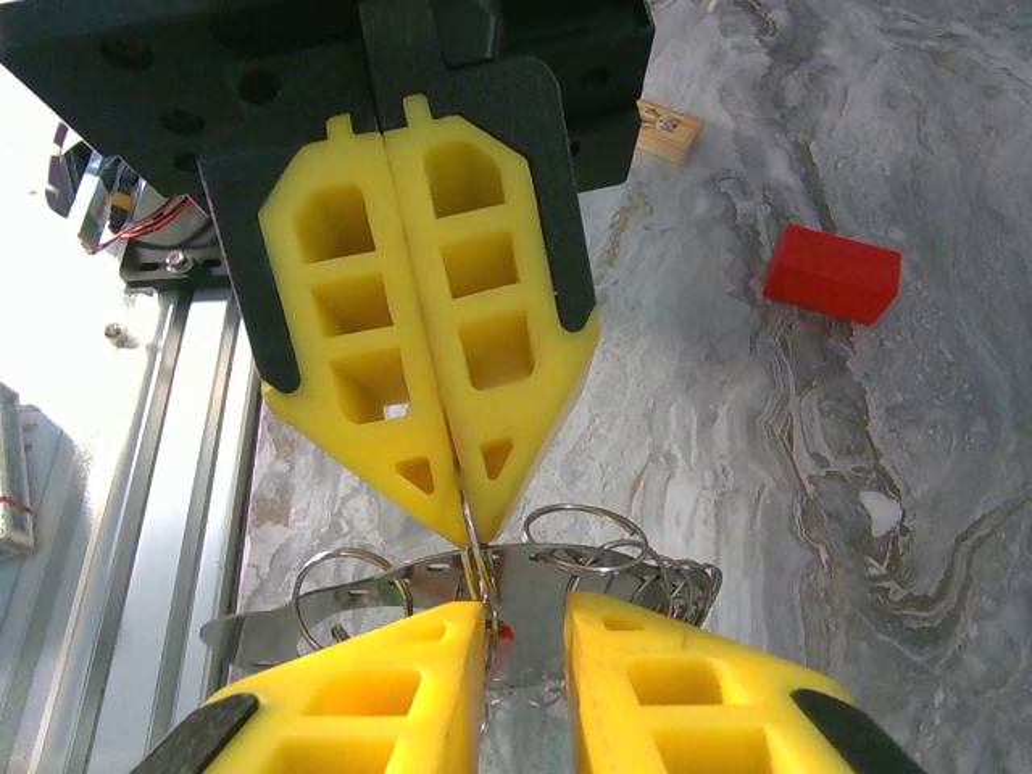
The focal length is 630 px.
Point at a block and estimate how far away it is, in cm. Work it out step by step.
Position in the image: (832, 274)
Edge pixels: (772, 259), (897, 292)
Size in the image = sqrt((897 - 772)**2 + (292 - 259)**2) = 129 px
Actual size ~ 6.2 cm
Distance from the camera = focal length * actual size / size in the image = 630 * 6.2 / 129 = 30.3 cm
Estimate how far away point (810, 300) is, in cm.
33.8
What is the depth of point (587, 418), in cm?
31.3
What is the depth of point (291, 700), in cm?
6.4
